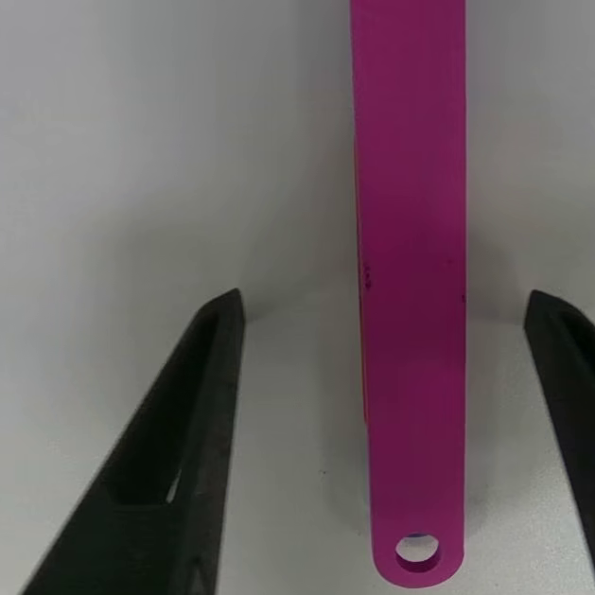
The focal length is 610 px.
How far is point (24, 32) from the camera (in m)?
0.119
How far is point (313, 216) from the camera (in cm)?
12.7
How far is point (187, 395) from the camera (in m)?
0.097
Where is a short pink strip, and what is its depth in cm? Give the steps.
Pixel: (410, 285)
Edges: (359, 294), (466, 293)
Span in the image = √((466 - 359)² + (294 - 293)²) = 107 px
True span ≈ 2.0 cm
Depth = focal length × true span / span in the image = 610 × 2.0 / 107 = 11.4 cm
